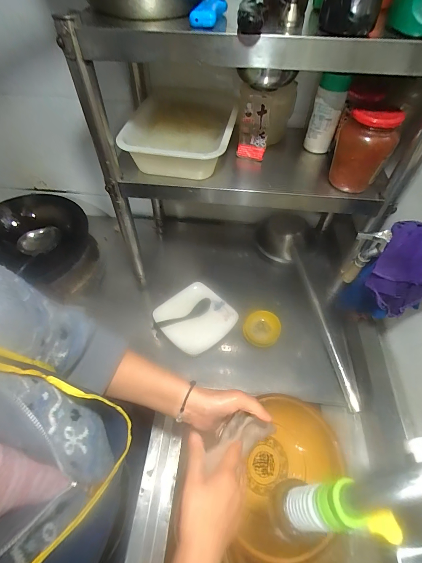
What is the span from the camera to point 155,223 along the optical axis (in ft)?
3.335

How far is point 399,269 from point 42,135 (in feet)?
3.145

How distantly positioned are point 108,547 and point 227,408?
328 millimetres

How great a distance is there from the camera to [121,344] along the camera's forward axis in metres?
0.455

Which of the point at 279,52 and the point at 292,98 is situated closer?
the point at 279,52

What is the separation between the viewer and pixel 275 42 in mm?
390

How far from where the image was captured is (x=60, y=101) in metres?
0.717

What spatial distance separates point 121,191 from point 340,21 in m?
0.445

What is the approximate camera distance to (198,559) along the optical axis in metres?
0.310

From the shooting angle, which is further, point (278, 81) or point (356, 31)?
point (278, 81)

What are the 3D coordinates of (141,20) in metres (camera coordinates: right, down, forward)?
(-0.101, -0.378, 0.417)

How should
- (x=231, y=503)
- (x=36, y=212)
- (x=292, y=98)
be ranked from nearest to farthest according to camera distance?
(x=231, y=503), (x=292, y=98), (x=36, y=212)

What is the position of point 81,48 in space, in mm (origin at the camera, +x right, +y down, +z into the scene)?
(-187, -337, 416)

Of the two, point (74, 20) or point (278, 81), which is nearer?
point (74, 20)

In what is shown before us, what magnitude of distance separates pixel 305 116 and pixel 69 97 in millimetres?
568

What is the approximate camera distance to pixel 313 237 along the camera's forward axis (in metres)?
0.951

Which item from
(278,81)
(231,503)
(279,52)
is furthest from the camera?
(278,81)

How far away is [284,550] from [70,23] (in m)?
0.770

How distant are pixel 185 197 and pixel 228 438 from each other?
17.49 inches

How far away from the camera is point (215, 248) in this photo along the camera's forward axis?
96.9 cm

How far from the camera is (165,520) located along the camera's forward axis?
0.542 m

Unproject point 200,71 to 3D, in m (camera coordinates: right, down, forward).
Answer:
(-0.022, -0.450, 0.616)

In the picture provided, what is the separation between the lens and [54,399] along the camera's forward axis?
0.283 metres
